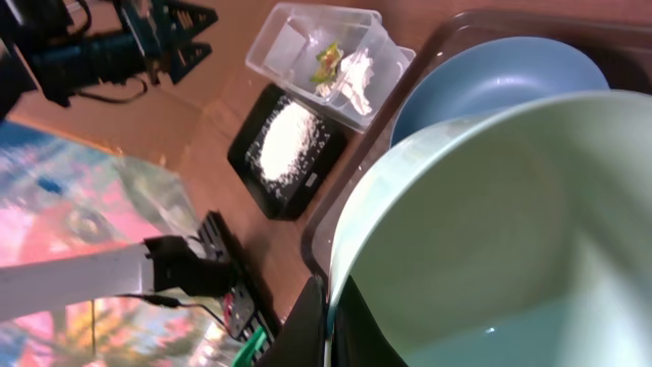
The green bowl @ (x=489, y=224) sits 12.6 centimeters from the camera.
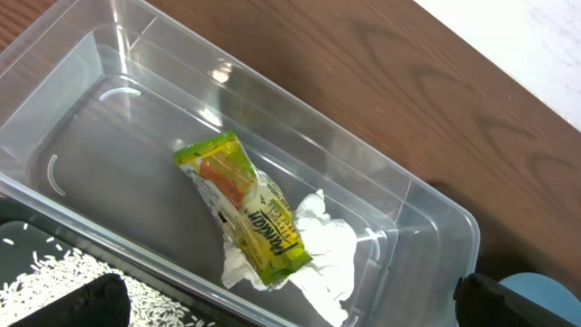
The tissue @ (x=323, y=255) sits 30.0 centimeters from the camera.
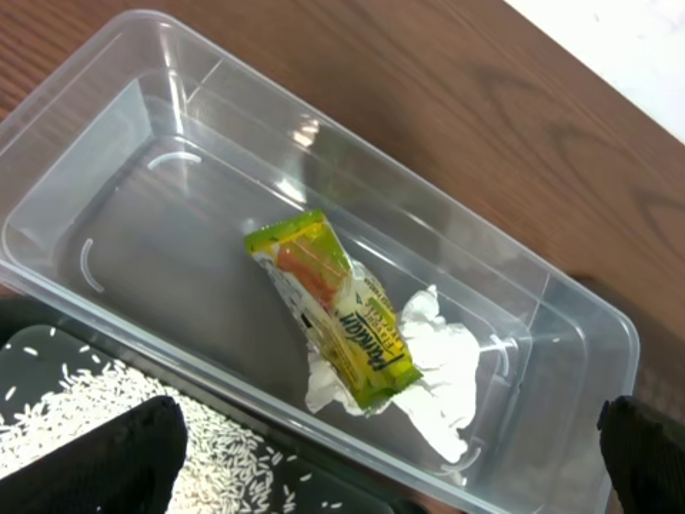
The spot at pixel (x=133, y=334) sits 19.0 centimeters from the camera.
